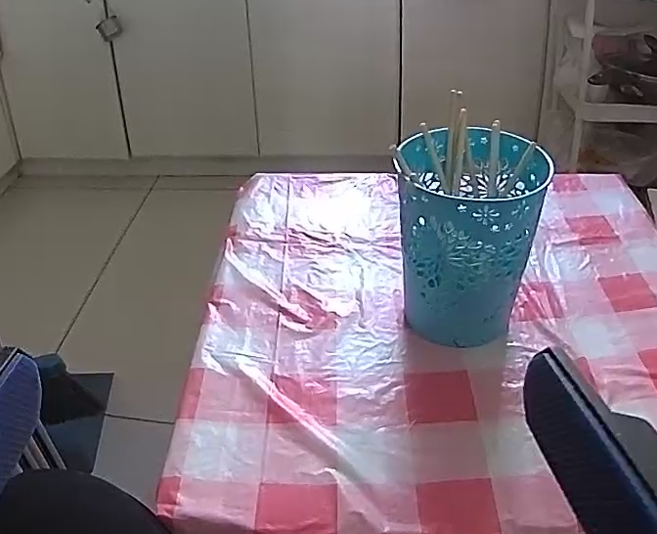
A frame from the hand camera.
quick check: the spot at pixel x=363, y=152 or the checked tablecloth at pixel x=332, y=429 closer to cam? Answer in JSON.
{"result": "checked tablecloth at pixel x=332, y=429"}

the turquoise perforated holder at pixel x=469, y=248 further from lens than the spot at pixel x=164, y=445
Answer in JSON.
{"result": false}

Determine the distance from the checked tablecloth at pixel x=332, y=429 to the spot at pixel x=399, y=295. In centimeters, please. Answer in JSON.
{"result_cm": 17.5}

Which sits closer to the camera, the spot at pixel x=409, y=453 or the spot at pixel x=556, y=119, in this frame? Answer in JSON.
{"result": "spot at pixel x=409, y=453"}

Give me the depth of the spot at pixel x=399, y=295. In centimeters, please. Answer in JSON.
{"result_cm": 58.3}

